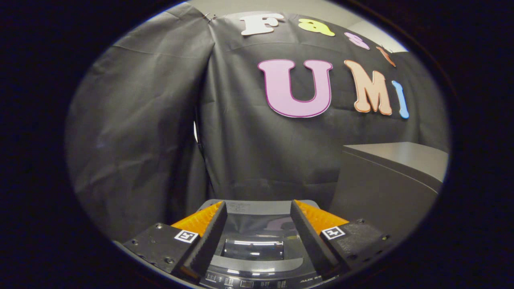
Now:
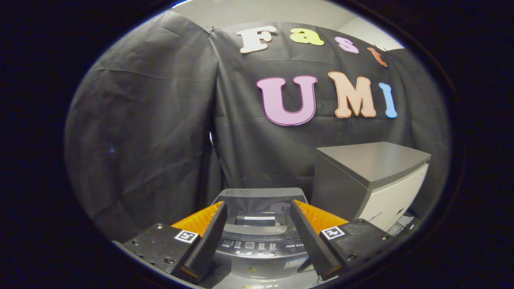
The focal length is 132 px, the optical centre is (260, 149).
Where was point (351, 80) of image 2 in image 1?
[367, 72]
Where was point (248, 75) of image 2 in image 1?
[249, 57]
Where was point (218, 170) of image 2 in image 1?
[202, 174]
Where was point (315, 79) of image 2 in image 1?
[329, 65]
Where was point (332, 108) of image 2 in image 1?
[350, 100]
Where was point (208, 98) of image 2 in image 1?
[194, 78]
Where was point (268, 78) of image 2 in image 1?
[273, 60]
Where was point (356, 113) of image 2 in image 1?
[375, 108]
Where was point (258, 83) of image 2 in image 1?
[261, 65]
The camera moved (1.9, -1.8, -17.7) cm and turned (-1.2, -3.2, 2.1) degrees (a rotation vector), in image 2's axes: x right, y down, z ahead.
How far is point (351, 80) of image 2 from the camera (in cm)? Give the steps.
Same point in image 1: (367, 72)
Lens distortion: too large to triangulate
Depth by eye: about 49.6 cm
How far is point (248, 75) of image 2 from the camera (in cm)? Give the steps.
Same point in image 1: (249, 57)
Lens distortion: too large to triangulate
Depth by eye: about 59.9 cm
